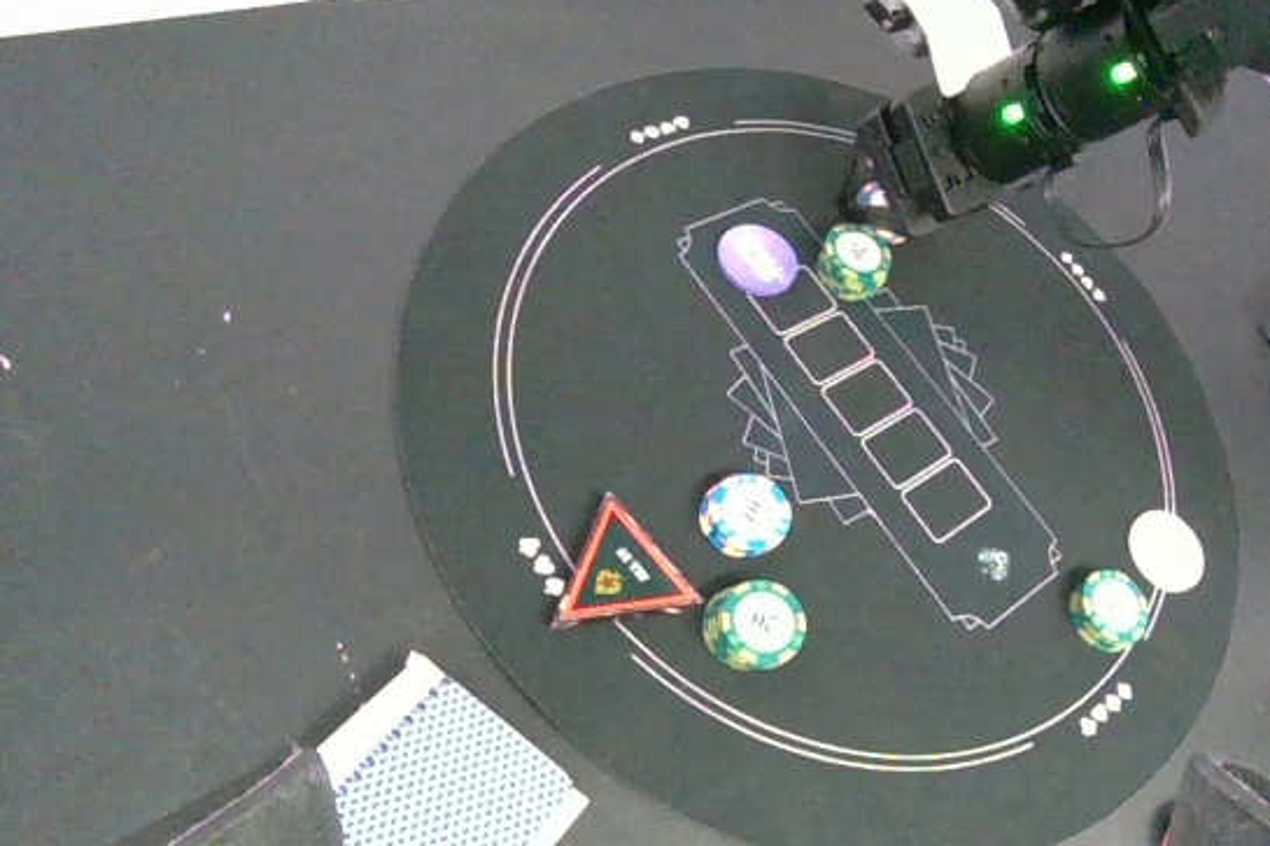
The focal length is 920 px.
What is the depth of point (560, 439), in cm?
43.9
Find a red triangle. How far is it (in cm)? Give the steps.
Location: (623, 574)
Edge pixels: (607, 495), (626, 614)
Size in the image = √((626 - 607)² + (614 - 495)²) = 121 px
Physical size ≈ 5.7 cm
Depth = focal length × physical size / size in the image = 920 × 5.7 / 121 = 43.3 cm
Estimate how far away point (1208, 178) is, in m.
0.69
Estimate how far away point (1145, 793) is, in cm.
45.6
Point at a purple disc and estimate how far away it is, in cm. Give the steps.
Location: (758, 259)
Edge pixels: (728, 231), (786, 288)
Size in the image = √((786 - 728)² + (288 - 231)²) = 81 px
Physical size ≈ 4.7 cm
Depth = focal length × physical size / size in the image = 920 × 4.7 / 81 = 53.4 cm
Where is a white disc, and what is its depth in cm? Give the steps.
Location: (1168, 551)
Edge pixels: (1136, 520), (1196, 581)
Size in the image = √((1196 - 1136)² + (581 - 520)²) = 86 px
Physical size ≈ 4.8 cm
Depth = focal length × physical size / size in the image = 920 × 4.8 / 86 = 51.3 cm
